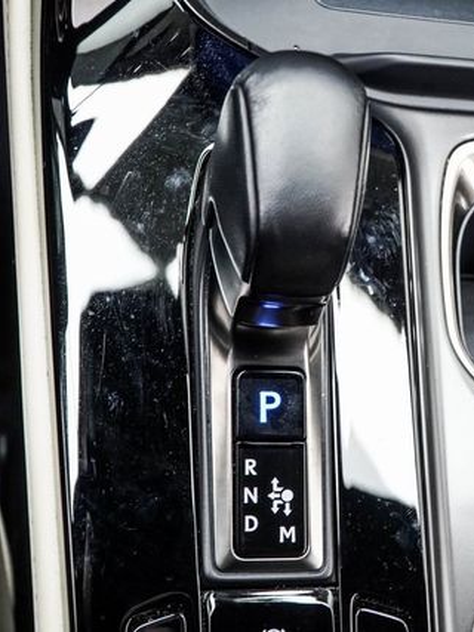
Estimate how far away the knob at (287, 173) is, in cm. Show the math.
Endpoints: (304, 52), (264, 327)
Actual size ≈ 9.1 cm
Size in the image = √((304 − 264)² + (327 − 52)²) = 278 px
Focal length ≈ 1030 px
Distance from the camera = focal length × actual size / size in the image = 1030 × 9.1 / 278 = 33.7 cm
